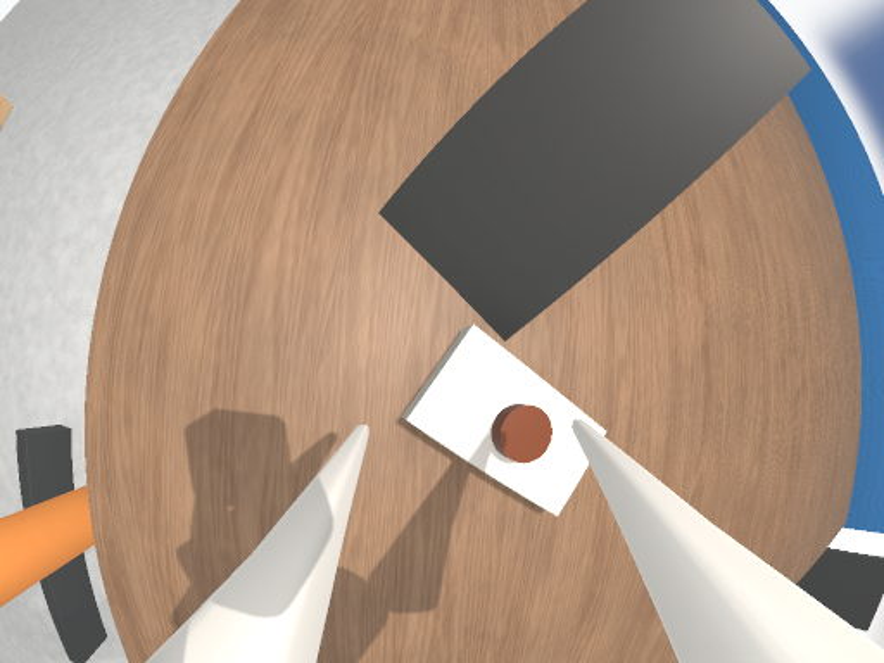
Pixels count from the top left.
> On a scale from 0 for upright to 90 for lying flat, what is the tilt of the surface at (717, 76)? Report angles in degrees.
45
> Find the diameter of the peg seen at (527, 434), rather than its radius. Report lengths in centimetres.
2.5
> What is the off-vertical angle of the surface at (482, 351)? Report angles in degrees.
90
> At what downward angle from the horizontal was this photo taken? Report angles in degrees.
74
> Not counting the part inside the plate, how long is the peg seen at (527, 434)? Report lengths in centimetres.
1.0
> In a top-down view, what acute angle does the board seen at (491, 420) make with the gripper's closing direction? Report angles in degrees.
36
